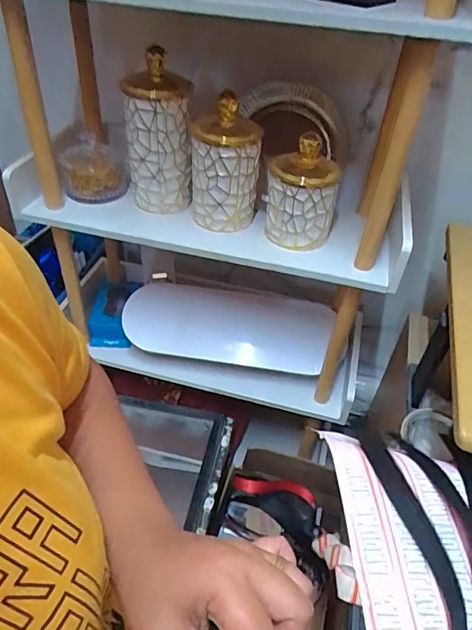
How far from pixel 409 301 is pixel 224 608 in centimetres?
84.1

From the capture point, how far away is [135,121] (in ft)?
2.041

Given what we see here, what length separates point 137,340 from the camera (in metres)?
0.846

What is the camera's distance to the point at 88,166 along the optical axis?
0.701 m

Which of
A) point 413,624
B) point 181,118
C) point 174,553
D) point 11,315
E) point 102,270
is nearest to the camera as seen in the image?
point 11,315

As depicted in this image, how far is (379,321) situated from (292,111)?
1.665 ft

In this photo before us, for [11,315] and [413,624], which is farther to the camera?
[413,624]

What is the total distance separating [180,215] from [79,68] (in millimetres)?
246

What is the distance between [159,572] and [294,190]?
469mm

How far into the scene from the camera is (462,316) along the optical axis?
1.981ft

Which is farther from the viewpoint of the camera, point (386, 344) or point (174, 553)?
point (386, 344)

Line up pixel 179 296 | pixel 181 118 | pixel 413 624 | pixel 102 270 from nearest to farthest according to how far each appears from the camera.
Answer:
1. pixel 413 624
2. pixel 181 118
3. pixel 179 296
4. pixel 102 270

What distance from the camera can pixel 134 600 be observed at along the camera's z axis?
260 mm

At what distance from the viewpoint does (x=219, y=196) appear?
0.644 meters

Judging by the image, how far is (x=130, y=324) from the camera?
0.869 m

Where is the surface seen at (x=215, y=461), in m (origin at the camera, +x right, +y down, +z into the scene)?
(-0.038, 0.279, 0.891)

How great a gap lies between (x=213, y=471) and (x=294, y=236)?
48.2cm

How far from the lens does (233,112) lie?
2.007 feet

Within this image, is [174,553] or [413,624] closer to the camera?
[174,553]

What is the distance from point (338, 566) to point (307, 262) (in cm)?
38.8

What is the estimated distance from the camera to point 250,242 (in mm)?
683

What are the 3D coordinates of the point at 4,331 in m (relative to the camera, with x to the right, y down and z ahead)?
(-0.114, 0.008, 0.230)

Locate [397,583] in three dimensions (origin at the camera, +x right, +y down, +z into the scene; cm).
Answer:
(13.3, 22.1, 38.4)
